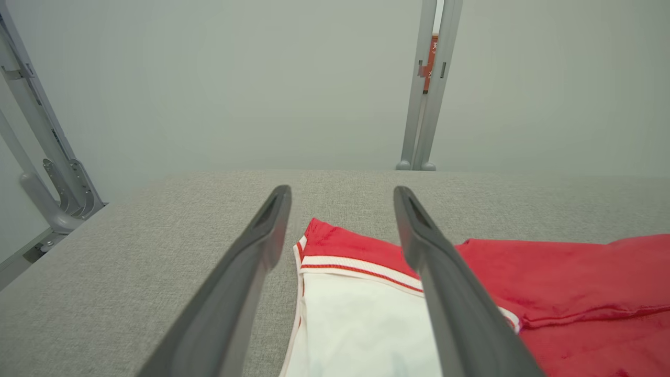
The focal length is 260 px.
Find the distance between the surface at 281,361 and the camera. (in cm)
Around 17.1 centimeters.
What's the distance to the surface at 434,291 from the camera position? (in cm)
About 6.9 centimeters.
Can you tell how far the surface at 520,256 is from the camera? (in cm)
It's 22.0 centimeters away.
